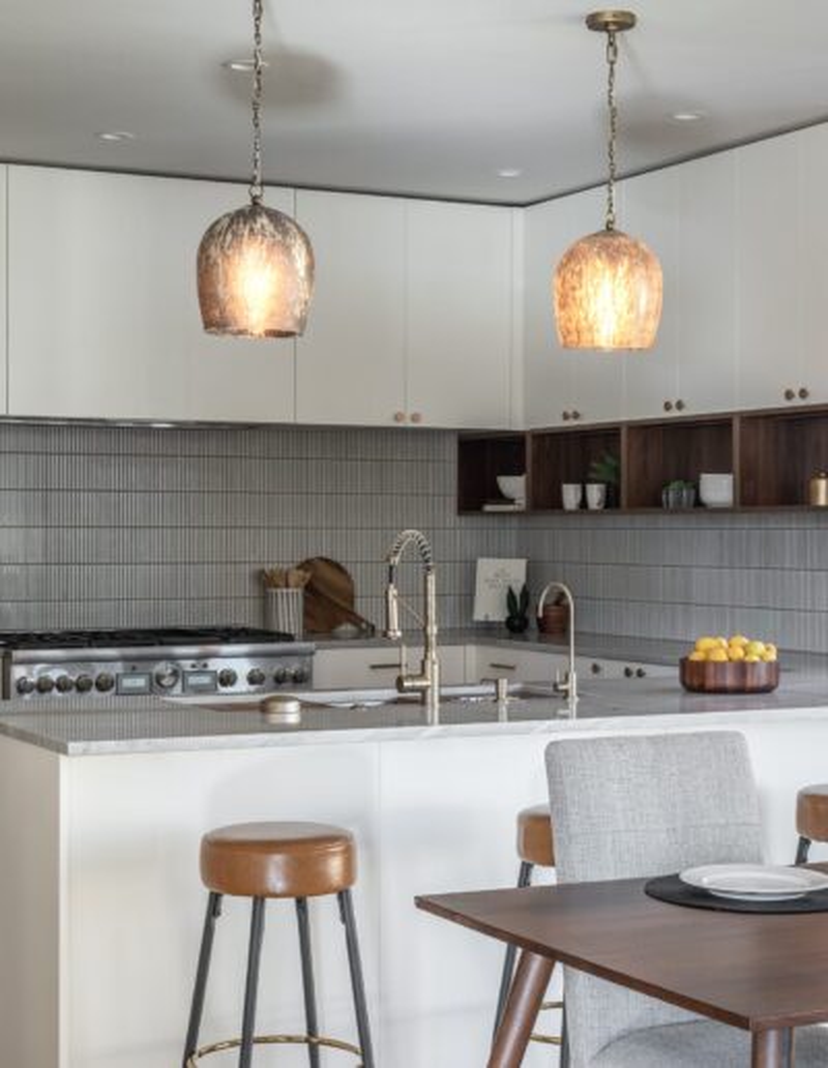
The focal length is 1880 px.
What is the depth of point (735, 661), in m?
4.723
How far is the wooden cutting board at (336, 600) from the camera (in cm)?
716.0
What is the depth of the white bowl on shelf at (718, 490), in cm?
612.1
